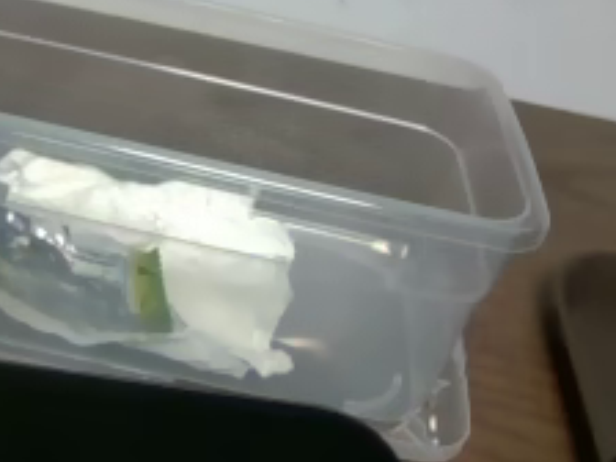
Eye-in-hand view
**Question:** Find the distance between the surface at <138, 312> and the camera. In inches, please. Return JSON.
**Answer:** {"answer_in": 12.2}

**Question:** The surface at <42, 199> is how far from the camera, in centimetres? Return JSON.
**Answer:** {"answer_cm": 27.9}

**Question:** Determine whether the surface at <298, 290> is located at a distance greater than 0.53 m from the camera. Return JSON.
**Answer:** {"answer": false}

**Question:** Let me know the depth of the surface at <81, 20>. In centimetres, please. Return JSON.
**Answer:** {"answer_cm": 37.7}

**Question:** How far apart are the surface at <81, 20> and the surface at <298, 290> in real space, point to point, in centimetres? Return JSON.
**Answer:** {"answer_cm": 16.5}

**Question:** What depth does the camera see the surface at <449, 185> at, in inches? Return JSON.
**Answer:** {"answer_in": 15.0}

